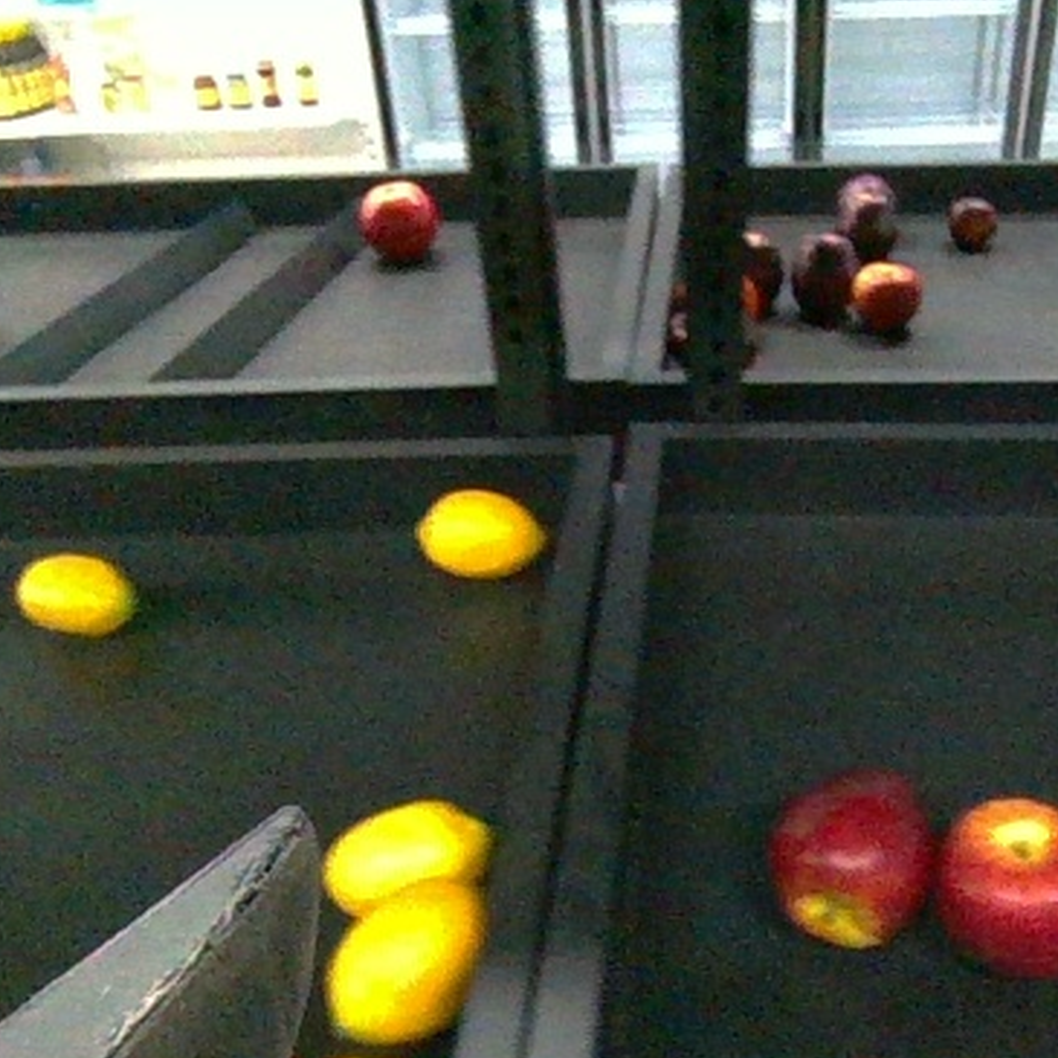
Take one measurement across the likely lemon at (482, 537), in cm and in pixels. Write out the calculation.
Real size ≈ 6.6 cm
Endpoints: (482, 491), (482, 578)
Size in the image = 578 - 491 = 87 px
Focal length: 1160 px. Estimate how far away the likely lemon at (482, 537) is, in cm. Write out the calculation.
Distance = focal length × real size / size in the image = 1160 × 6.6 / 87 = 88.0 cm
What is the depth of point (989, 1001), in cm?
56.0
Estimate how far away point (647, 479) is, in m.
0.845
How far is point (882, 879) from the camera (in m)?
0.555
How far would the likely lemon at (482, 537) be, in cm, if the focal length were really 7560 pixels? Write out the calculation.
Distance = focal length × real size / size in the image = 7560 × 6.6 / 87 = 573.5 cm
